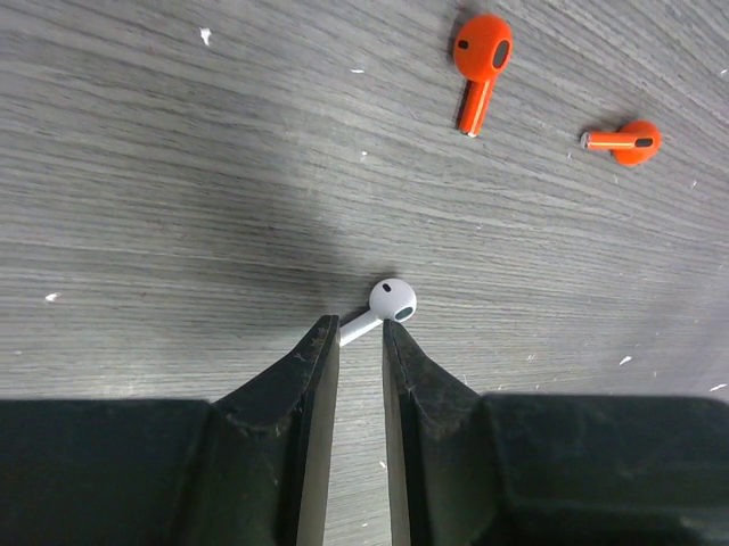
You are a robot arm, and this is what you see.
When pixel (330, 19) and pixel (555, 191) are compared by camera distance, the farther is pixel (555, 191).
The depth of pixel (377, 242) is 6 inches.
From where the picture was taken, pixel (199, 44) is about 4 inches away.
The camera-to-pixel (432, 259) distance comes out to 6 inches.
